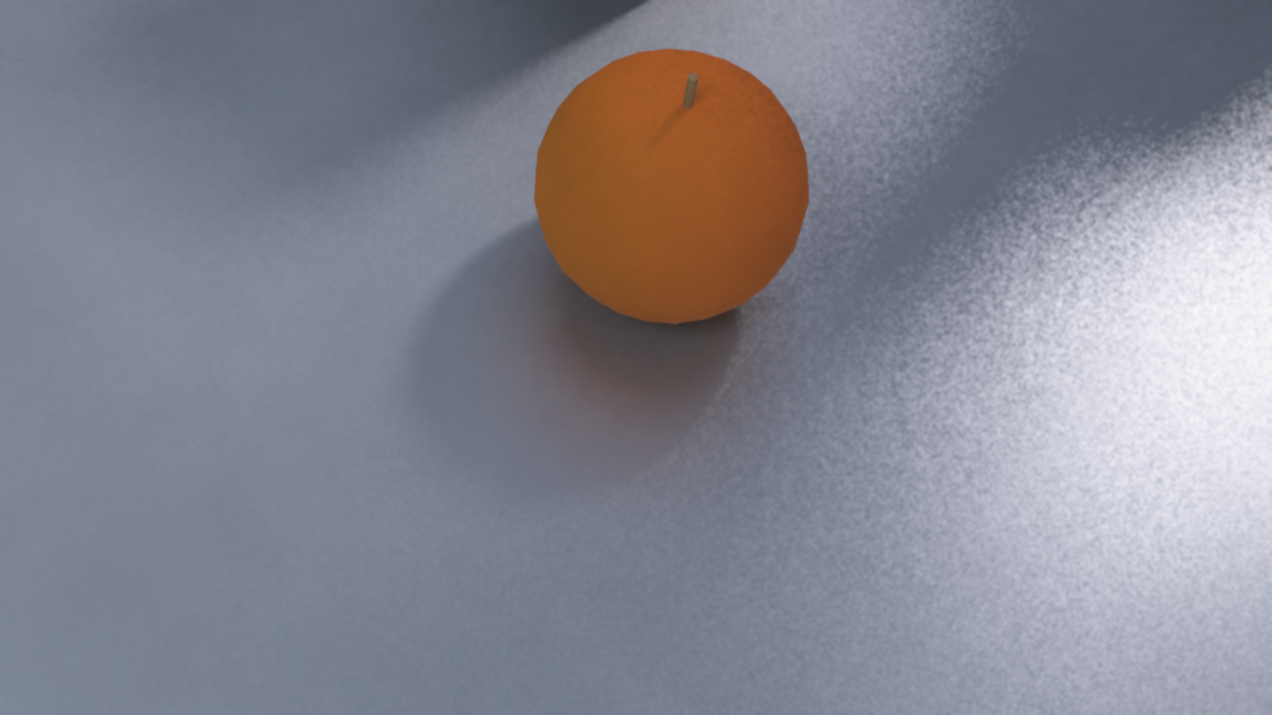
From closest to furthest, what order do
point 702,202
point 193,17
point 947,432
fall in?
1. point 702,202
2. point 947,432
3. point 193,17

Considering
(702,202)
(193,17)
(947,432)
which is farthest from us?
(193,17)

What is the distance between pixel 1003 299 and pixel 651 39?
0.415ft

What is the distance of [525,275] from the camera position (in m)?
0.508

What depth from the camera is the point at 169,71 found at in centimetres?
53.2

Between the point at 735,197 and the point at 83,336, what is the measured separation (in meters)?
0.167

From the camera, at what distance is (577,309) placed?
504mm

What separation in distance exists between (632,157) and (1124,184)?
0.165 m

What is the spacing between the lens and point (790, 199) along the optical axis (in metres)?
0.470

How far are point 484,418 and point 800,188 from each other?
0.318 feet

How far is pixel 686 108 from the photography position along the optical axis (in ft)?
1.513

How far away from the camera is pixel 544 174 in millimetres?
475

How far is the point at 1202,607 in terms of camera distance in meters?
0.476

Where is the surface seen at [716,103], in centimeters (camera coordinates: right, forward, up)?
(1.9, 46.4, 6.1)

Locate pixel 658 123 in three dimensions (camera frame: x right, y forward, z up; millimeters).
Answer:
(5, 459, 55)

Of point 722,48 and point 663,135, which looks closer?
point 663,135

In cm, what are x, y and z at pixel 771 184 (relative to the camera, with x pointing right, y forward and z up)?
(3.2, 46.4, 4.2)

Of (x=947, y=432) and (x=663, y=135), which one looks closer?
(x=663, y=135)

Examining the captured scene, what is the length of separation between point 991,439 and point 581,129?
132 millimetres

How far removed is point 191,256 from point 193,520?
77 mm

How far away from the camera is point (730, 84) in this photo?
46.9 cm

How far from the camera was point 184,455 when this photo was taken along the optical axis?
0.469 meters

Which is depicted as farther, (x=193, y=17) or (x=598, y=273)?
(x=193, y=17)
